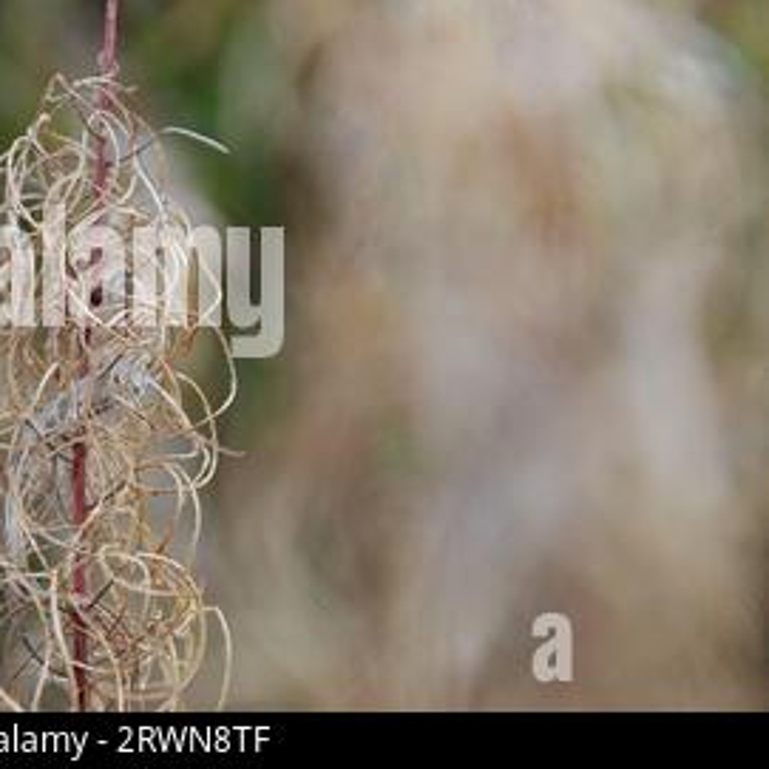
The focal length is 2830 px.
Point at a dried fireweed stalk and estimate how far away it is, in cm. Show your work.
Pixel: (100, 401)
Endpoints: (83, 83), (89, 707)
Size in pixels = sqrt((89 - 83)**2 + (707 - 83)**2) = 624 px
Real size ~ 14.0 cm
Depth = focal length * real size / size in pixels = 2830 * 14.0 / 624 = 63.5 cm
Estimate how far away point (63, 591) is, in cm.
63.1
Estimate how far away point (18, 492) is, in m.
0.63
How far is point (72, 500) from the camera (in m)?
0.62
